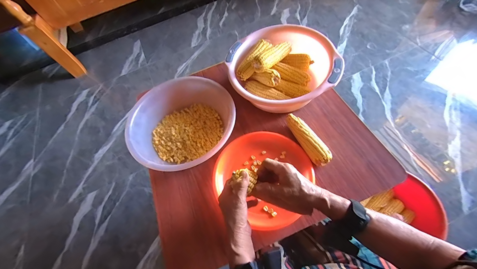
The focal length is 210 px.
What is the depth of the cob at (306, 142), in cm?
52.5
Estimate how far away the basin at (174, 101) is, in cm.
56.1
